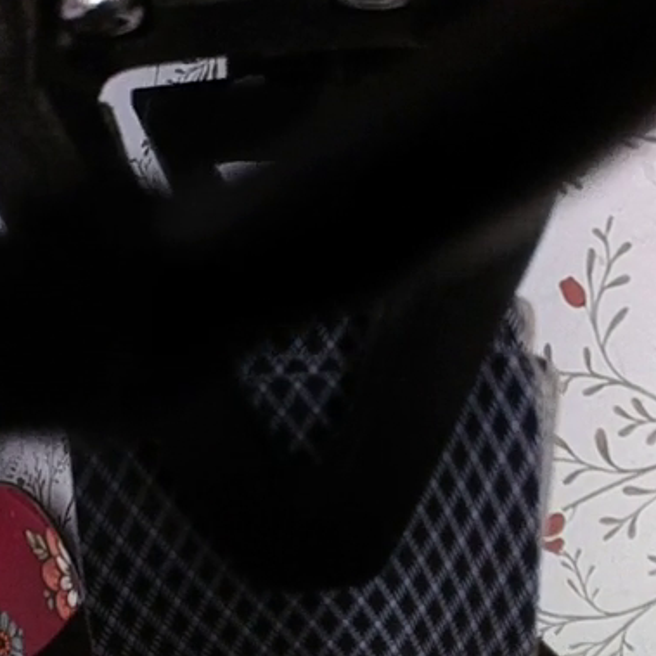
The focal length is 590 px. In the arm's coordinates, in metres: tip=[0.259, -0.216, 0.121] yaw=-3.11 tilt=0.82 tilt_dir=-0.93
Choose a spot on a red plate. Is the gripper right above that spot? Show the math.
Red plate: pixel (19, 575)
Spot straight below the gripper: (472, 470)
Offset right in the picture: about -0.277 m
Offset up in the picture: about -0.099 m
Picture right, in the arm's axes = (cos(yaw), sin(yaw)) = (cos(-3.11), sin(-3.11)) = (-1.000, -0.032)
Picture up, in the arm's axes = (-sin(yaw), cos(yaw)) = (0.032, -1.000)
Move = offset right * picture right + offset up * picture up = -0.277 * (-1.000, -0.032) + (-0.099) * (0.032, -1.000) = (0.274, 0.108) m
New position = tip + move = (0.259, -0.216) + (0.274, 0.108) = (0.533, -0.108) m
Distance to move = sqrt(0.274^2 + 0.108^2) = 0.295 m
Lined up (within 0.02 m)? 0.295 >= 0.02, so no
